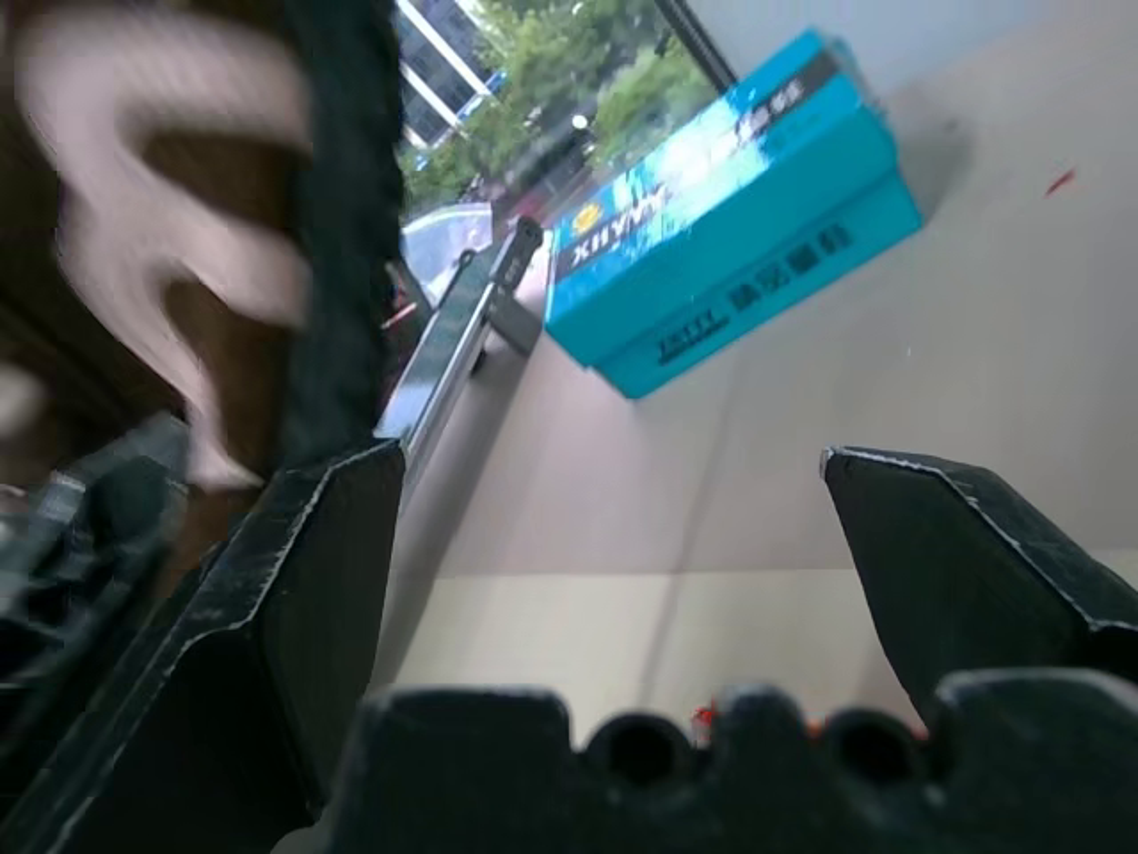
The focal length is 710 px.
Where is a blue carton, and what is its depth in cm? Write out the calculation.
Location: (776, 191)
Edges: (546, 325), (883, 118)
Apparent size = sqrt((883 - 546)^2 + (325 - 118)^2) = 395 px
Real size ≈ 22.0 cm
Distance from the camera = focal length * real size / apparent size = 710 * 22.0 / 395 = 39.5 cm
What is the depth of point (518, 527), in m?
0.510
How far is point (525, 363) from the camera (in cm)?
66.6
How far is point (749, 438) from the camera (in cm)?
40.3
